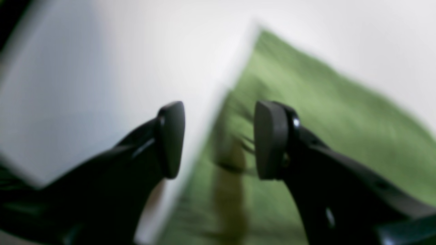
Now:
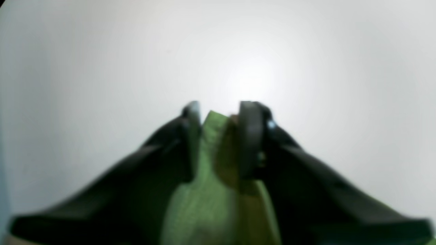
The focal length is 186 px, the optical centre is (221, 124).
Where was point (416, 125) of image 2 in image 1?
[406, 48]
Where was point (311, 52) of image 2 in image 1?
out of view
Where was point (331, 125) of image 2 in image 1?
[342, 45]
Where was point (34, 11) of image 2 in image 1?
out of view
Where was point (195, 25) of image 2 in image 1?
out of view
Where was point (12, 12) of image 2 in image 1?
out of view
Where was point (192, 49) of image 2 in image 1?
out of view
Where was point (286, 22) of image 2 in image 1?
out of view
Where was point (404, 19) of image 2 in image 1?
out of view
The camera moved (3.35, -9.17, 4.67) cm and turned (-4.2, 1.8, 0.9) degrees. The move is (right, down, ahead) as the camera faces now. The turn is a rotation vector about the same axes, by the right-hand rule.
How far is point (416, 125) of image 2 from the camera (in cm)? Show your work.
Match in image 1: (406, 48)
Lens distortion: small
With the camera's turn undone = (406, 48) rotated by (4.2, -1.8, -0.9) degrees = (399, 31)
Parallax in y = 31 − 125 = -94 px
Pixels from centre = 31 − 124 = -93 px
Depth = (focal length × move down − pixels from centre × move ahead) / parallax = (186 × (-9.17) − (-93) × 4.67) / (-94) = (-1705.62 − (-434.31)) / (-94) = -1271.31 / (-94) = 13.5 cm
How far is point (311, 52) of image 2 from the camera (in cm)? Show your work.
Match in image 1: out of view, so can't triangulate
Depth ≈ 13.6 cm
